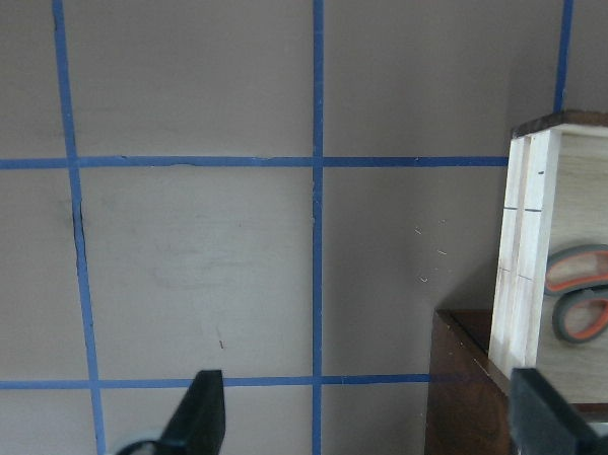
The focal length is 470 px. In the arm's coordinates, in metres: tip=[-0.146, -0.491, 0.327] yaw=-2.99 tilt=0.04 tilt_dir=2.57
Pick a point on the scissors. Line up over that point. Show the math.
Scissors: pixel (596, 281)
Spot straight below the gripper: (329, 257)
Offset right in the image ≈ 0.214 m
Offset up in the image ≈ -0.005 m
Image right, in the arm's axes = (cos(yaw), sin(yaw)) = (cos(-2.99), sin(-2.99)) = (-0.989, -0.151)
Image up, in the arm's axes = (-sin(yaw), cos(yaw)) = (0.151, -0.989)
Move = offset right × image right + offset up × image up = 0.214 × (-0.989, -0.151) + (-0.005) × (0.151, -0.989) = (-0.212, -0.027) m
Target = tip + move = (-0.146, -0.491) + (-0.212, -0.027) = (-0.358, -0.518) m
Distance to move = √((-0.212)² + (-0.027)²) = 0.214 m
Lined up to begin with (within 0.02 m)? 0.214 ≥ 0.02, so no
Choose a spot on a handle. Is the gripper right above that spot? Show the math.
Handle: pixel (585, 313)
Spot straight below the gripper: (329, 257)
Offset right in the image ≈ 0.210 m
Offset up in the image ≈ -0.035 m
Image right, in the arm's axes = (cos(yaw), sin(yaw)) = (cos(-2.99), sin(-2.99)) = (-0.989, -0.151)
Image up, in the arm's axes = (-sin(yaw), cos(yaw)) = (0.151, -0.989)
Move = offset right × image right + offset up × image up = 0.210 × (-0.989, -0.151) + (-0.035) × (0.151, -0.989) = (-0.213, 0.003) m
Target = tip + move = (-0.146, -0.491) + (-0.213, 0.003) = (-0.359, -0.488) m
Distance to move = √((-0.213)² + 0.003²) = 0.213 m
Lined up (within 0.02 m)? 0.213 ≥ 0.02, so no
